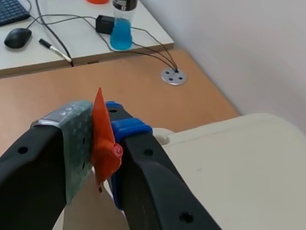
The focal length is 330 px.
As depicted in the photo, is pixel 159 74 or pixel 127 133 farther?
pixel 159 74

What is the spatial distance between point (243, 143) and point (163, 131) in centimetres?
12.4

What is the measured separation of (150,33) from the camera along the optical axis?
1076 millimetres

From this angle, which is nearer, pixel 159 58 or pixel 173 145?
pixel 173 145

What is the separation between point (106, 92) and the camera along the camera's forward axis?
0.869 m

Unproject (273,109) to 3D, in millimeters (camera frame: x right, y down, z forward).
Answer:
(277, -12, 776)

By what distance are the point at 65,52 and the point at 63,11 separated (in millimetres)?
238

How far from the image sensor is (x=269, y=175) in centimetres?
48.1

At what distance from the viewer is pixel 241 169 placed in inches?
18.99

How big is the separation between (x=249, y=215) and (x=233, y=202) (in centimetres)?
2.4

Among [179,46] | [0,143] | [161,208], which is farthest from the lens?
[179,46]

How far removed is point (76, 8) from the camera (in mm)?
1115

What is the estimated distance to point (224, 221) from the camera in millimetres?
422

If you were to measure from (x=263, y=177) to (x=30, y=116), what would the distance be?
545 mm

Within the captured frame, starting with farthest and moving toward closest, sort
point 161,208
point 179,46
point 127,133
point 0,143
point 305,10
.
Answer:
1. point 179,46
2. point 0,143
3. point 305,10
4. point 127,133
5. point 161,208

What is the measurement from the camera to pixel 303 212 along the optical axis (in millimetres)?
447

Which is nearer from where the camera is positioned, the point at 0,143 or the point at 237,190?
the point at 237,190

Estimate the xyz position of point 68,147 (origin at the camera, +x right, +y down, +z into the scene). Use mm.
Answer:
(-27, 11, 106)

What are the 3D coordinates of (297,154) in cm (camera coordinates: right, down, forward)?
(21.9, 6.0, 51.6)

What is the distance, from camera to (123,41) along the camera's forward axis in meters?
0.987

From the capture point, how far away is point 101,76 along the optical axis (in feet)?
2.984

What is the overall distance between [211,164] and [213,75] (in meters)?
0.511

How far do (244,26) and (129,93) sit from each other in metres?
0.331
